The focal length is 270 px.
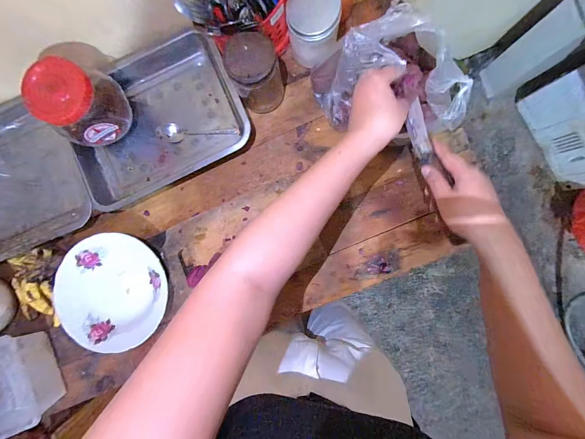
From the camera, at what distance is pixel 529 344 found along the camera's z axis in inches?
10.73

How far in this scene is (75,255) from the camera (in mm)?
515

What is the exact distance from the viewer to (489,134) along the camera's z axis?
122.3 centimetres

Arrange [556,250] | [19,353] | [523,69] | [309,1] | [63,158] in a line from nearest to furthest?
[309,1] → [19,353] → [63,158] → [523,69] → [556,250]

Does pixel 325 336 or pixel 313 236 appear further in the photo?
pixel 325 336

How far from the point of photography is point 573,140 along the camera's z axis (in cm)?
105.9

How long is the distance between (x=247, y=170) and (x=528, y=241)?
135.6 cm

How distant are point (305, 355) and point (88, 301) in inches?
16.82

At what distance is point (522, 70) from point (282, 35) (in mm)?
1103

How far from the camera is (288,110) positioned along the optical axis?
538 mm

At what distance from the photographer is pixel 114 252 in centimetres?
53.5

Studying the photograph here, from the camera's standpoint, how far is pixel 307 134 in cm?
53.7

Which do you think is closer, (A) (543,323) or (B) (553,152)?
(A) (543,323)

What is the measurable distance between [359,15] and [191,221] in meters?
0.536

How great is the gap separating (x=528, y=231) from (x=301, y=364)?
1.337 m

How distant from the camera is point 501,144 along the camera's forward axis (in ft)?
3.973

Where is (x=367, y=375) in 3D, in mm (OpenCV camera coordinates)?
(116, 242, 422)

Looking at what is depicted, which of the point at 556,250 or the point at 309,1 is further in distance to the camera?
the point at 556,250

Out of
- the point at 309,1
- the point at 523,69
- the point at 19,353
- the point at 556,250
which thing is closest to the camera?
the point at 309,1

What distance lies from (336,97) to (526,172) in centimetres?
120.0

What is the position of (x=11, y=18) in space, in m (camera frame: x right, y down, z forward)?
(-0.631, -0.451, 0.613)

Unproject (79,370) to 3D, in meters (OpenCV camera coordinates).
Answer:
(-0.421, 0.297, 0.539)

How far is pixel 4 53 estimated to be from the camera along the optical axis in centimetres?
61.5
